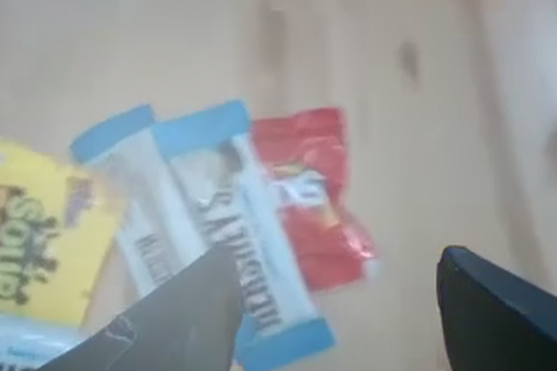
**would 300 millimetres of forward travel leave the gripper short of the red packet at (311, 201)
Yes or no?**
no

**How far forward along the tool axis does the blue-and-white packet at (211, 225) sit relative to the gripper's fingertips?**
82 millimetres

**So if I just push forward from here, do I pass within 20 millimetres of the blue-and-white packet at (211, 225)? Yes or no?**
no

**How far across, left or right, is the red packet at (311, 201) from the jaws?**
5 millimetres to the left

